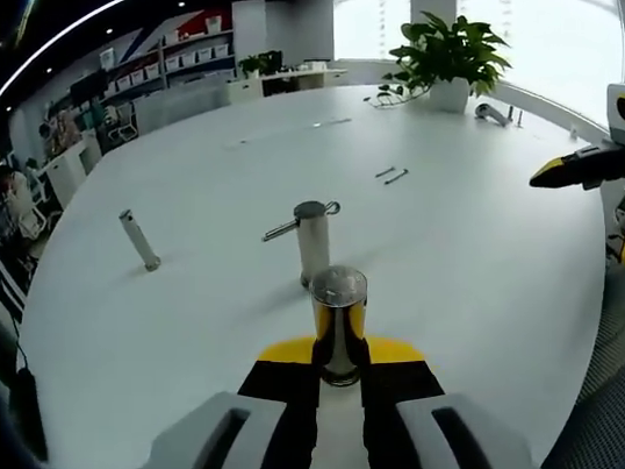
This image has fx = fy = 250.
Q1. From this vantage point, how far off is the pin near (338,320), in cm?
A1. around 8.2cm

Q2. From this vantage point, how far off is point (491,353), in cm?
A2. around 11.7cm

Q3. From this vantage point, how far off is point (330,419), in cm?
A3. around 10.7cm

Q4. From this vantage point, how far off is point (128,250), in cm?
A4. around 22.9cm

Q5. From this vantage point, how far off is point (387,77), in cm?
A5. around 69.2cm

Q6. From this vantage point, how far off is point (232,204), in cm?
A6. around 27.9cm

